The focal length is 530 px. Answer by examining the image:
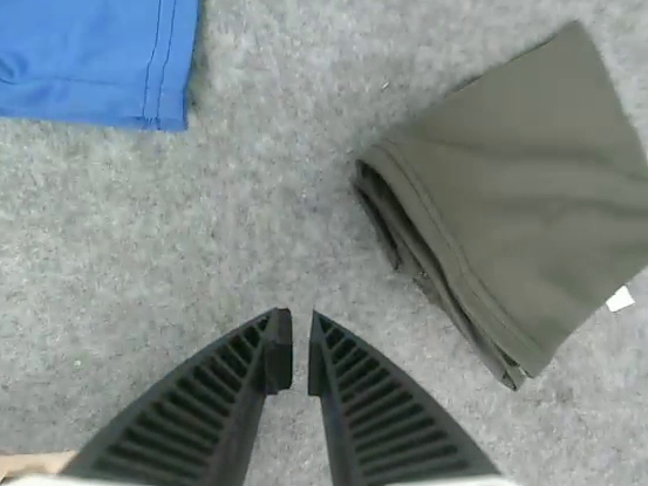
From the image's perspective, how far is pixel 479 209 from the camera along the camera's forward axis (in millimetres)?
290

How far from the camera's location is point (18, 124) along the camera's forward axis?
0.824 feet

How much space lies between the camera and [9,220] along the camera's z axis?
250 mm

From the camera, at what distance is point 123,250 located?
26.2cm

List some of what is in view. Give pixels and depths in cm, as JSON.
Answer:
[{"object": "olive shirt", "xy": [525, 203], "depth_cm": 30.3}]

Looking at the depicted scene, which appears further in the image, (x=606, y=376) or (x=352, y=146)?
(x=606, y=376)

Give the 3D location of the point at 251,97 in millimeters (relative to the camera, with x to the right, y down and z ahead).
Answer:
(-38, -77, 279)

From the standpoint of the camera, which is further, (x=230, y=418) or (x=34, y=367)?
(x=34, y=367)

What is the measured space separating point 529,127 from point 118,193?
0.756 ft

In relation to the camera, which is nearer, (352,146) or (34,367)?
(34,367)

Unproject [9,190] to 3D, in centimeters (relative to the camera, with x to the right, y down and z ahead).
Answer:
(-14.8, -2.5, 25.0)

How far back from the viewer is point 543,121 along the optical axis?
1.024 ft

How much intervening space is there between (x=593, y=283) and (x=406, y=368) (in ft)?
0.392

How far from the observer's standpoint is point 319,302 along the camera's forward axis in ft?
0.948

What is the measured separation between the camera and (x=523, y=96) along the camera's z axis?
0.309 m

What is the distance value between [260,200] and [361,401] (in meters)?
0.193

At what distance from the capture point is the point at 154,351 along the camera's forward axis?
10.42 inches

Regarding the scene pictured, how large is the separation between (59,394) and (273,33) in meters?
0.210
